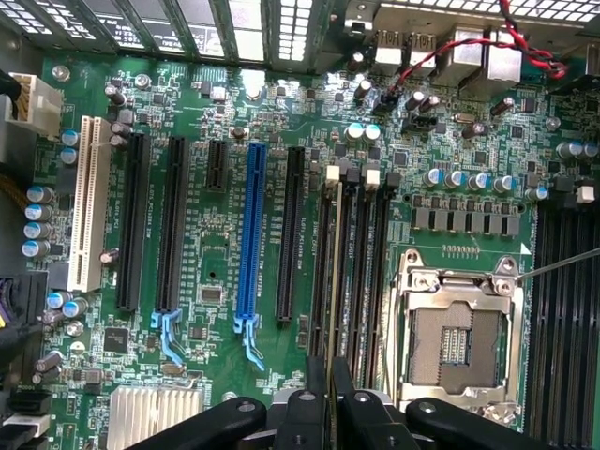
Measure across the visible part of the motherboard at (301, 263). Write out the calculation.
Physical span ≈ 26.2 cm
Edges: (27, 250), (518, 274)
Span in the image = sqrt((518 - 27)^2 + (274 - 250)^2) = 492 px
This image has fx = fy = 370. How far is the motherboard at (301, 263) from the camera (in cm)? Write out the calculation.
Distance = focal length * physical span / span in the image = 370 * 26.2 / 492 = 19.7 cm
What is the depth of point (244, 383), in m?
0.198
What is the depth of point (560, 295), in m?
0.207
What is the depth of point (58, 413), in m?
0.191
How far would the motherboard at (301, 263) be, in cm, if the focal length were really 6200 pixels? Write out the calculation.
Distance = focal length * physical span / span in the image = 6200 * 26.2 / 492 = 330.2 cm
